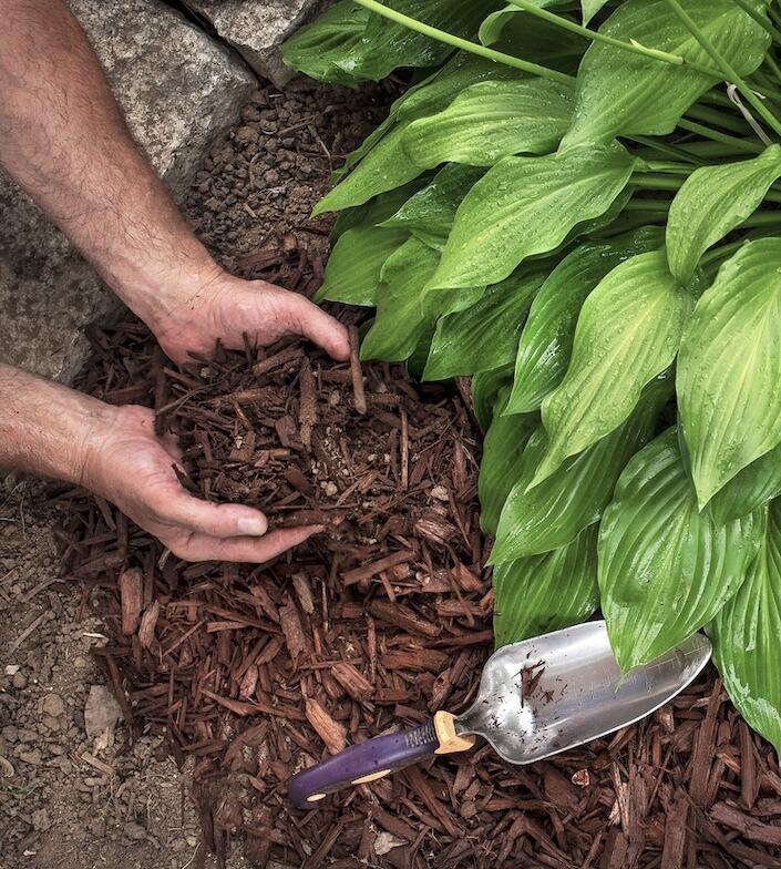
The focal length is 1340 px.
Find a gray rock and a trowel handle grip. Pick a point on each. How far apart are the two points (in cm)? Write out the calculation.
Gray rock: at (101, 715), depth ≈ 105.1 cm
Trowel handle grip: at (363, 764), depth ≈ 92.5 cm
Difference in the image plane ≈ 20.8 cm
Depth difference = 105.1 − 92.5 = 12.6 cm
Total distance = √(difference in the image plane² + depth difference²) = √(20.8² + 12.6²) = 24.3 cm
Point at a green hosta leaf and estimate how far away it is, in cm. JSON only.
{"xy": [665, 555], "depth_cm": 92.1}
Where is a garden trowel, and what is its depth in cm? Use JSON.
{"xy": [525, 707], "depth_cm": 96.2}
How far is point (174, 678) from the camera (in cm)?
103.8
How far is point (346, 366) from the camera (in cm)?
100.8
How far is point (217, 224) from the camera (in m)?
1.127
